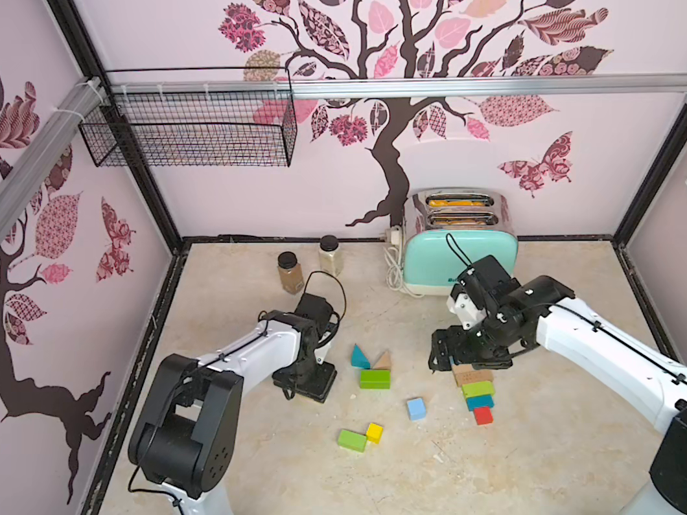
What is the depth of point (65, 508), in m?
0.85
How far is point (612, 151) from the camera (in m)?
1.10
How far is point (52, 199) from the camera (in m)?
0.81
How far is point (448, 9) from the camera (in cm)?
85.5
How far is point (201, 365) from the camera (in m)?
0.53
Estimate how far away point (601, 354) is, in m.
0.53
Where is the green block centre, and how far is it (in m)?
(356, 442), 0.886 m
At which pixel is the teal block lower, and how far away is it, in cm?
(473, 403), 94.5 cm
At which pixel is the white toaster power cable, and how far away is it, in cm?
(393, 249), 110.1 cm
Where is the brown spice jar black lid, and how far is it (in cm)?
(292, 277), 108.1 cm
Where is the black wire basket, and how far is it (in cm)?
(118, 132), 98.5 cm
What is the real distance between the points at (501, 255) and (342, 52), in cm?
53.1
